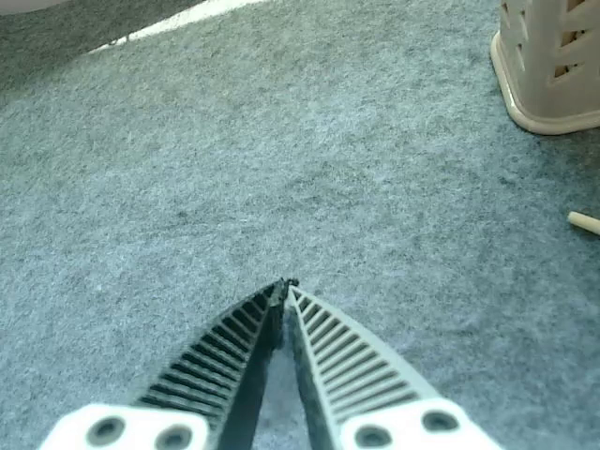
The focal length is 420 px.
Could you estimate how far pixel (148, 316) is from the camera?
216 mm
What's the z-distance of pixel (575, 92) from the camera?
165 mm
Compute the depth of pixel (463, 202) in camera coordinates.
184 mm
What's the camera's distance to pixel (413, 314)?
170 mm
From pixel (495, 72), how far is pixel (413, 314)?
129 mm
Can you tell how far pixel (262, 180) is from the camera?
230 mm
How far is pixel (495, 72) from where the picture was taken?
211 mm
